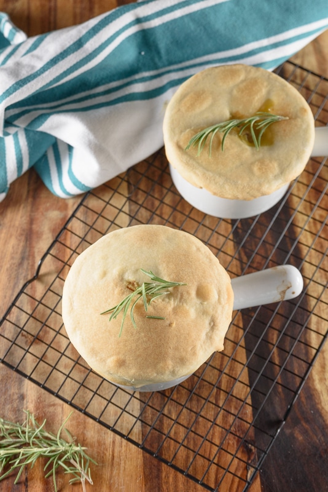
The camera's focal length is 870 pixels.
Looking at this picture, how long is the rosemary sprig near (230, 125)?

About 7.9 centimetres.

Determine whether the pot pie near (176, 307) is narrower than 5.1 centimetres.

No.

I'm curious how wide the rosemary sprig near (230, 125) is.

About 3.0 centimetres.

So how far away from us is the pot pie near (176, 307) in this picture?

About 62.3 centimetres.

Guess how far the white ramekin near (249, 298) is from the lens.

About 64.9 centimetres.

